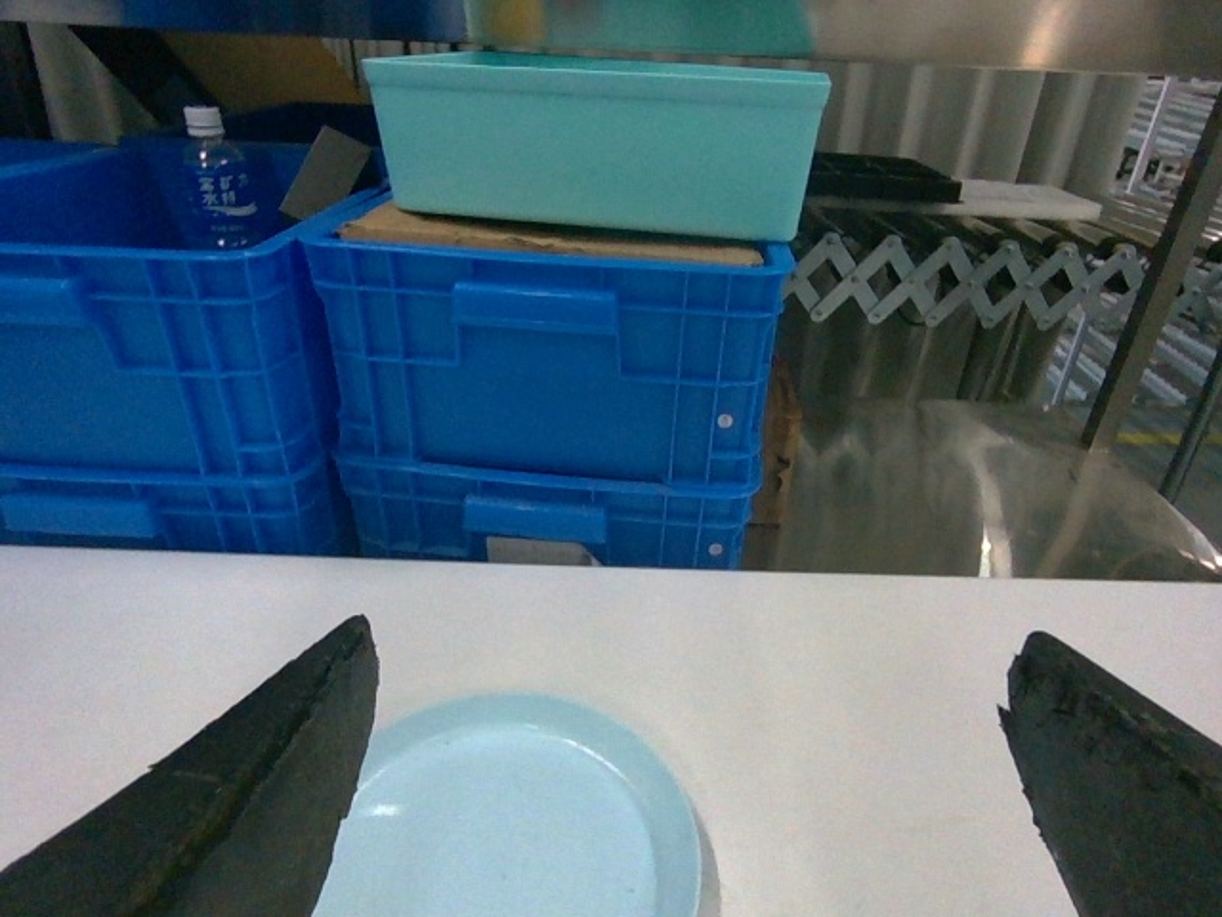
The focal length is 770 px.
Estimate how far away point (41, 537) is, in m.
0.557
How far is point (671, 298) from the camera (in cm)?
48.7
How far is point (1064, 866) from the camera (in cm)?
8.9
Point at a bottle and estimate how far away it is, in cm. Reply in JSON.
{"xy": [216, 174], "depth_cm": 74.2}
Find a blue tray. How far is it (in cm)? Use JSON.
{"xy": [514, 814], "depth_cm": 36.9}
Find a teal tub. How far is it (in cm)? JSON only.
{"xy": [594, 138], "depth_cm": 51.5}
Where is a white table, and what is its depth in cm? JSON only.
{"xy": [860, 652], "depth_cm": 48.0}
